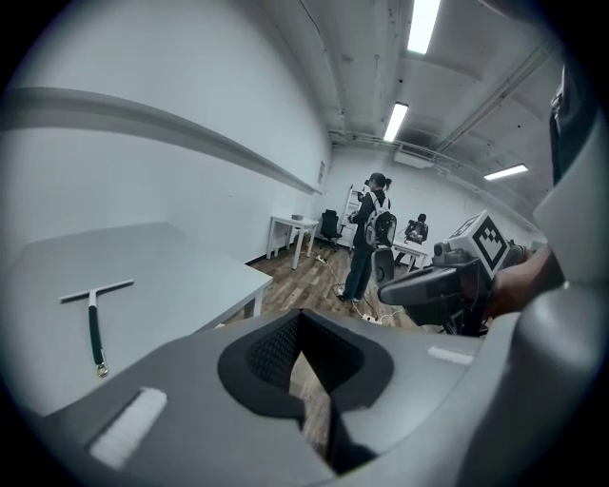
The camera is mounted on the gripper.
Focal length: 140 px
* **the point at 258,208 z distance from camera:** 6.3 ft.
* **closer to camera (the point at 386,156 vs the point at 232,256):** The point at 232,256.
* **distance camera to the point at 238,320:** 3.7 ft.
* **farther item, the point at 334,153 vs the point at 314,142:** The point at 334,153.
